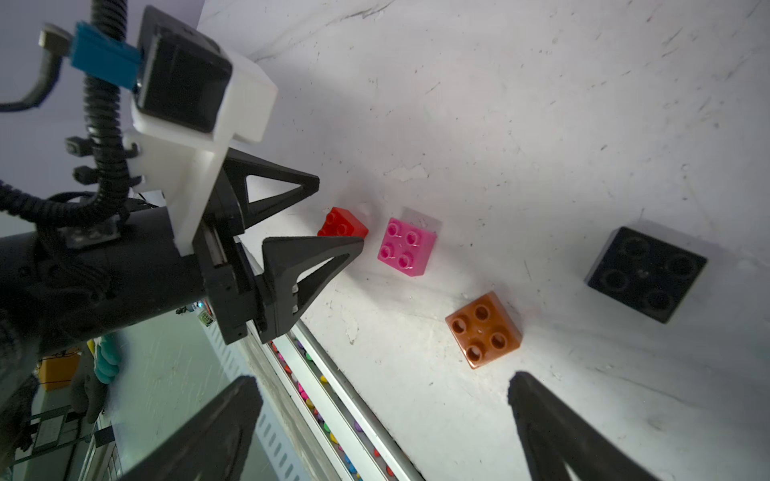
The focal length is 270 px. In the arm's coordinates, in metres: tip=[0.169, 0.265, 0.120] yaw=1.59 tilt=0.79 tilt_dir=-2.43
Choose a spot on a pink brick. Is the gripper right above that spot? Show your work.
Pink brick: pixel (407, 243)
Spot straight below the gripper: (456, 339)
Gap right in the picture ≈ -0.031 m
Gap up in the picture ≈ 0.057 m
Picture right, in the arm's axes = (cos(yaw), sin(yaw)) = (cos(1.59), sin(1.59)) = (-0.019, 1.000)
Picture up, in the arm's axes = (-sin(yaw), cos(yaw)) = (-1.000, -0.019)
Move = gap right * picture right + gap up * picture up = -0.031 * (-0.019, 1.000) + 0.057 * (-1.000, -0.019) = (-0.056, -0.032) m
Goal = tip + move = (0.169, 0.265) + (-0.056, -0.032) = (0.113, 0.233) m
Distance to move = sqrt((-0.056)^2 + (-0.032)^2) = 0.064 m
Lined up (within 0.02 m)? 0.064 >= 0.02, so no
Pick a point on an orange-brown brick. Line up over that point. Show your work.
Orange-brown brick: pixel (485, 331)
Spot straight below the gripper: (456, 339)
Gap right in the picture ≈ 0.017 m
Gap up in the picture ≈ 0.007 m
Picture right, in the arm's axes = (cos(yaw), sin(yaw)) = (cos(1.59), sin(1.59)) = (-0.019, 1.000)
Picture up, in the arm's axes = (-sin(yaw), cos(yaw)) = (-1.000, -0.019)
Move = gap right * picture right + gap up * picture up = 0.017 * (-0.019, 1.000) + 0.007 * (-1.000, -0.019) = (-0.007, 0.017) m
Goal = tip + move = (0.169, 0.265) + (-0.007, 0.017) = (0.162, 0.282) m
Distance to move = sqrt((-0.007)^2 + 0.017^2) = 0.018 m
Lined up already (within 0.02 m)? 0.018 < 0.02, so yes
